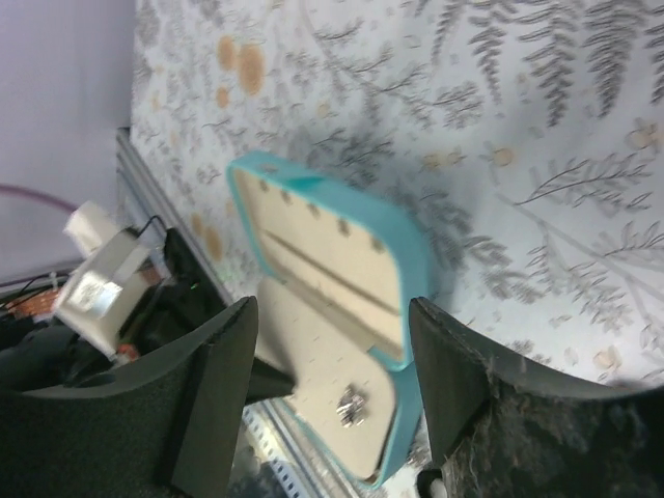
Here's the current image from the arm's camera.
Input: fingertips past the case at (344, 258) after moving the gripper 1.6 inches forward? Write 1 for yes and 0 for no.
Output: 0
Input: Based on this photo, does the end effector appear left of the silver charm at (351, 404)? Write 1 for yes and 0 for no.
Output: 1
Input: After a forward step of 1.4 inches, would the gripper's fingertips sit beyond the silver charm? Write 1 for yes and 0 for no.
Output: 1
